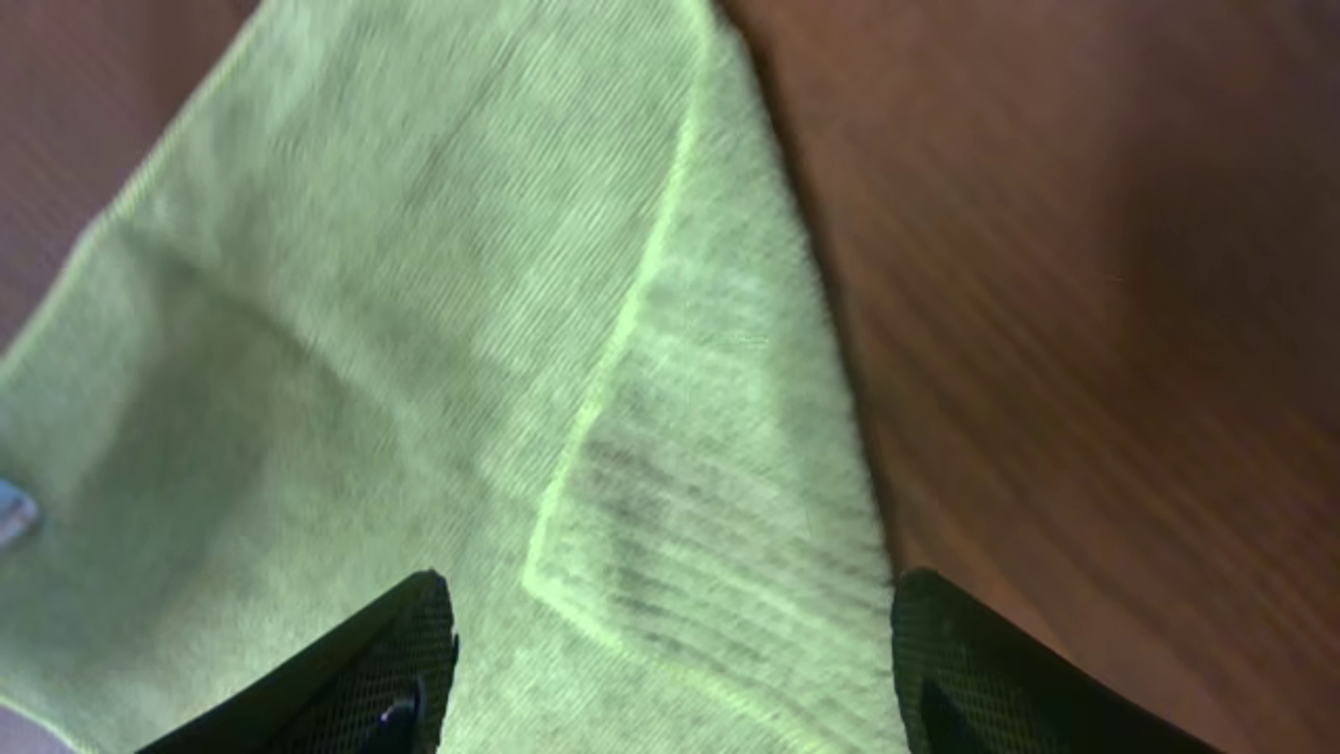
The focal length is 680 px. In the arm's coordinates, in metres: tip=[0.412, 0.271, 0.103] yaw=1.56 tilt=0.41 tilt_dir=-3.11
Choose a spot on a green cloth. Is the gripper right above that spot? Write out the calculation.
Green cloth: at (426, 338)
Where the gripper would land: (671, 483)
Offset right in the image ≈ -0.074 m
Offset up in the image ≈ 0.043 m
Image right, in the arm's axes = (cos(yaw), sin(yaw)) = (cos(1.56), sin(1.56)) = (0.011, 1.000)
Image up, in the arm's axes = (-sin(yaw), cos(yaw)) = (-1.000, 0.011)
Move = offset right · image right + offset up · image up = -0.074 · (0.011, 1.000) + 0.043 · (-1.000, 0.011) = (-0.044, -0.074) m
Goal = tip + move = (0.412, 0.271) + (-0.044, -0.074) = (0.368, 0.197) m
Distance to move = √((-0.044)² + (-0.074)²) = 0.086 m
Lined up (within 0.02 m)? 0.086 ≥ 0.02, so no
